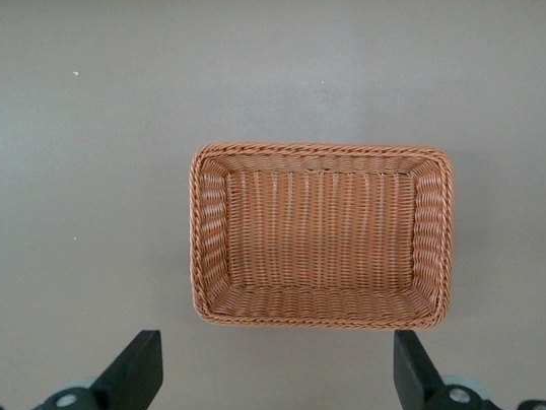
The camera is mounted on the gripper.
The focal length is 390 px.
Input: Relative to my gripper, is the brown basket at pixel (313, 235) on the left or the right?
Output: Right.
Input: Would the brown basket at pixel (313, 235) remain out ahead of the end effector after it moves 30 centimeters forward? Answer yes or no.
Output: Yes.
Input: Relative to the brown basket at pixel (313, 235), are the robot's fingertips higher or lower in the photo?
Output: Lower.
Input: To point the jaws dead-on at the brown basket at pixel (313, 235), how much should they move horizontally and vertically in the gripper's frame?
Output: Right by 2.3 centimeters, then down by 3.9 centimeters.
